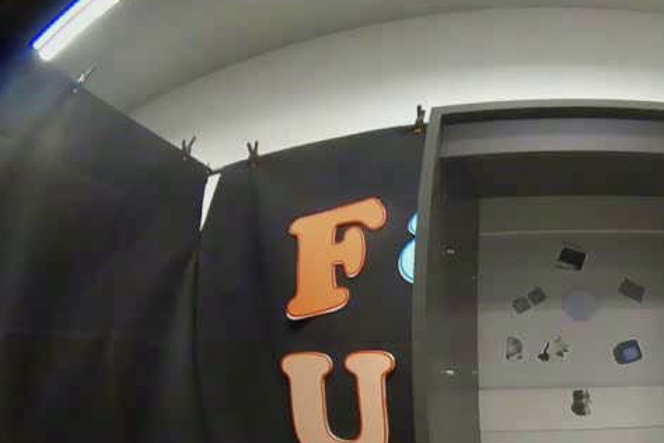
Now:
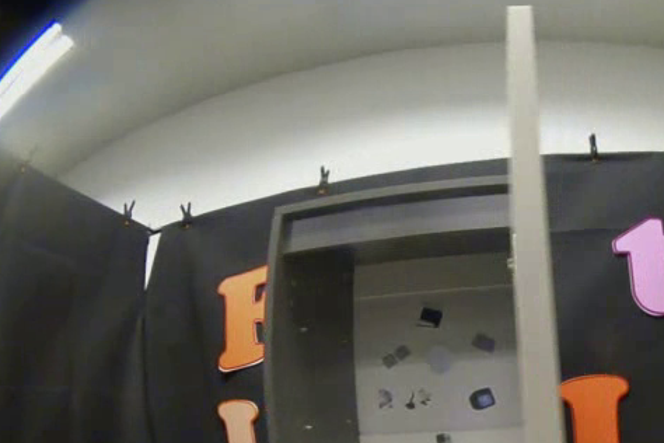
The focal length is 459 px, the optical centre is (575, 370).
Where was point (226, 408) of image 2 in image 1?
[292, 362]
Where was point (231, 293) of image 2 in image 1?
[306, 233]
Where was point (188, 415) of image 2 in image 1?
[241, 371]
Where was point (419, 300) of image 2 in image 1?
[558, 239]
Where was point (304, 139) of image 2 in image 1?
[395, 82]
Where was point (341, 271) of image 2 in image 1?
[470, 200]
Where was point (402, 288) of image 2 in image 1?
[538, 225]
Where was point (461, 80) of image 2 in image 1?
[566, 37]
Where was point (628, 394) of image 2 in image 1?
out of view
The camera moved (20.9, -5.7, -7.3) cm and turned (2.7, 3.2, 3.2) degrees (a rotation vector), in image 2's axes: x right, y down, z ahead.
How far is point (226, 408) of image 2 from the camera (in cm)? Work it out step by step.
In image 1: (292, 362)
Lens distortion: too large to triangulate
Depth ~ 91.2 cm
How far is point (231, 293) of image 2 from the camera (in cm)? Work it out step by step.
In image 1: (306, 233)
Lens distortion: too large to triangulate
Depth ~ 95.0 cm
